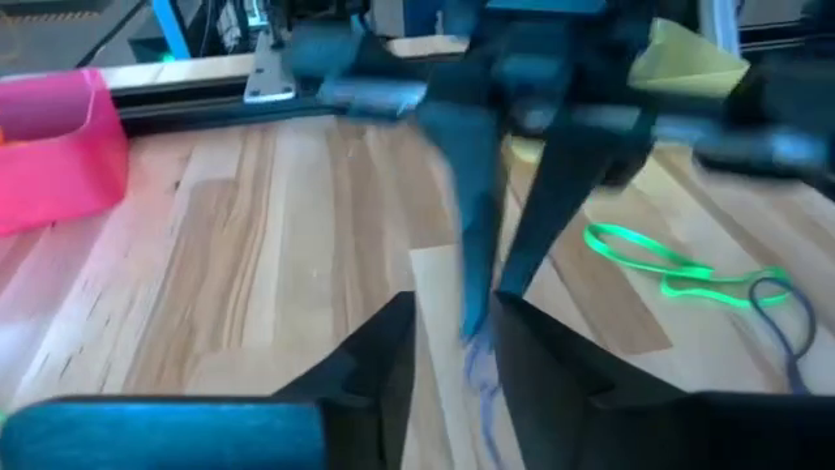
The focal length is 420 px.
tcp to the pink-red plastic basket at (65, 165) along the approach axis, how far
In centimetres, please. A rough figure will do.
20
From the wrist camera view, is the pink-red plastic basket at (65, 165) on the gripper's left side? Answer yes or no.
Yes.
